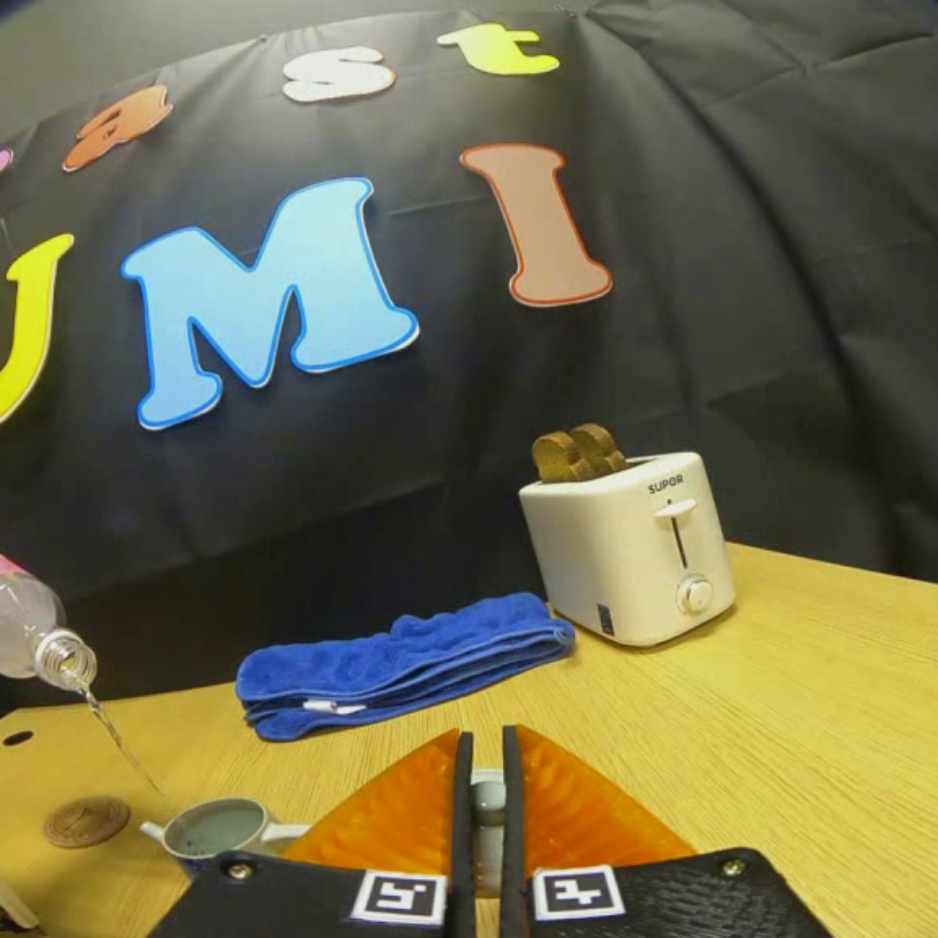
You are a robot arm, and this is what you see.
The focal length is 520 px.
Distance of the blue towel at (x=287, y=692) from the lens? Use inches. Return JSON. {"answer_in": 17.4}
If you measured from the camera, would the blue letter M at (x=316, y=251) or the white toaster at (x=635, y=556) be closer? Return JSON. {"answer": "white toaster"}
